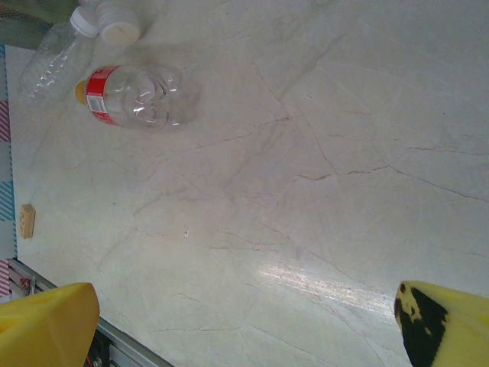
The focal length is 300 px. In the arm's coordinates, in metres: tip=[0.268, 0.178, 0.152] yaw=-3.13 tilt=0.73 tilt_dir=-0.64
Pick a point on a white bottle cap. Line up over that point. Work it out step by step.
White bottle cap: at (118, 23)
Where the gripper would land: (362, 226)
Offset right in the image: about -0.219 m
Offset up in the image: about 0.187 m
Image right, in the arm's axes = (cos(yaw), sin(yaw)) = (cos(-3.13), sin(-3.13)) = (-1.000, -0.012)
Image up, in the arm's axes = (-sin(yaw), cos(yaw)) = (0.012, -1.000)
Move = offset right * image right + offset up * image up = -0.219 * (-1.000, -0.012) + 0.187 * (0.012, -1.000) = (0.221, -0.184) m
New position = tip + move = (0.268, 0.178) + (0.221, -0.184) = (0.489, -0.006) m
Length of the move = sqrt(0.221^2 + (-0.184)^2) = 0.288 m
Already lined up (within 0.02 m)? 0.288 >= 0.02, so no
